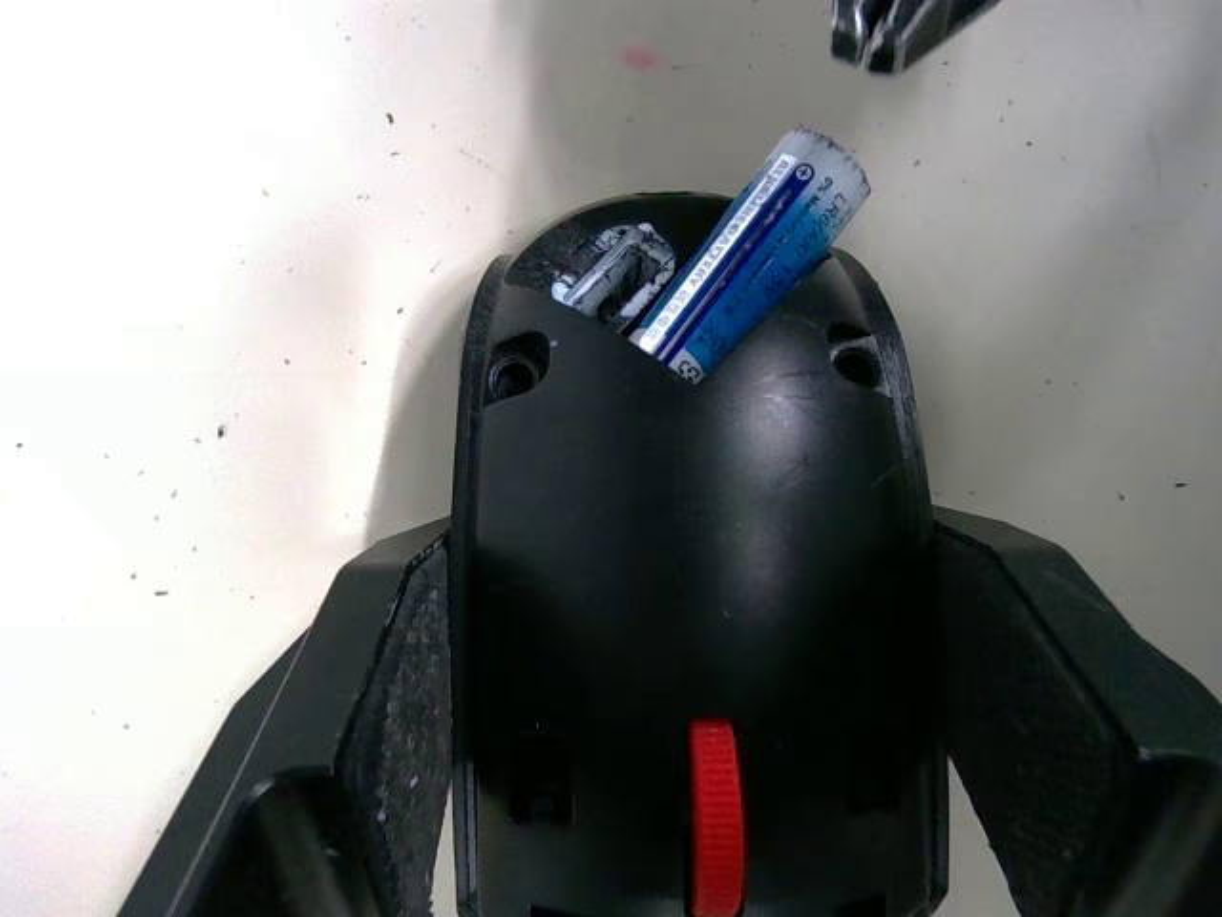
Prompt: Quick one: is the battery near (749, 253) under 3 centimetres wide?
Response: Yes

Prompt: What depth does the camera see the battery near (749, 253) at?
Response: 0.09 metres.

